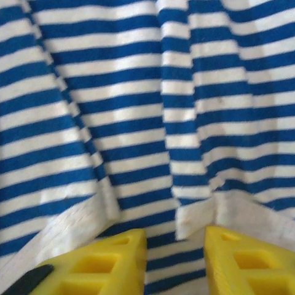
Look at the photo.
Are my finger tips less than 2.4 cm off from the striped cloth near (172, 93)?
nope
